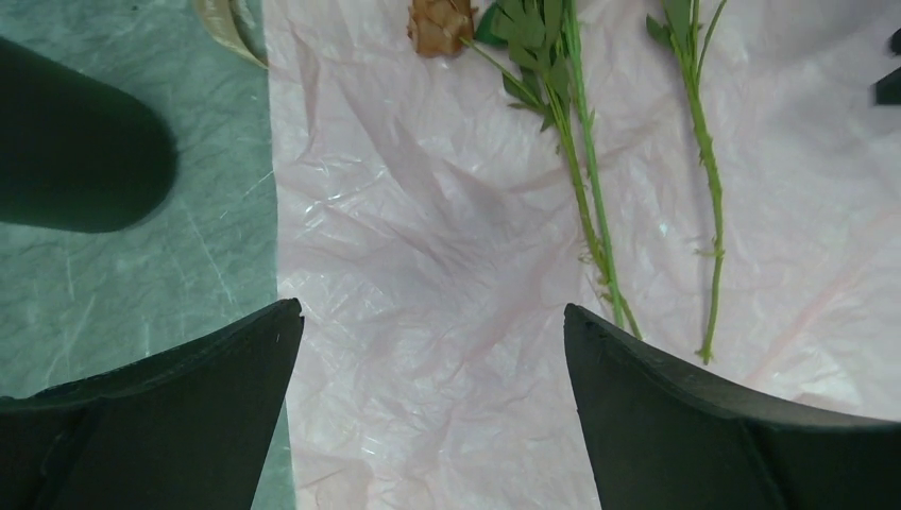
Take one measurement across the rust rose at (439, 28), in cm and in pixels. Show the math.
True size ~ 4.4 cm
Opposite edges: (407, 28), (473, 28)
Size in pixels = 473 - 407 = 66 px
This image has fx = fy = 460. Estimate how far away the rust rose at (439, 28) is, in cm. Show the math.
Distance from the camera = focal length * true size / size in pixels = 460 * 4.4 / 66 = 30.7 cm
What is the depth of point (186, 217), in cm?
32.0
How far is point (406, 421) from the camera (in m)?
0.33
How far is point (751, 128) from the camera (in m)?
0.35
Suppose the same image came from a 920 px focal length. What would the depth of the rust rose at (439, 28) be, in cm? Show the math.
Distance from the camera = focal length * true size / size in pixels = 920 * 4.4 / 66 = 61.3 cm
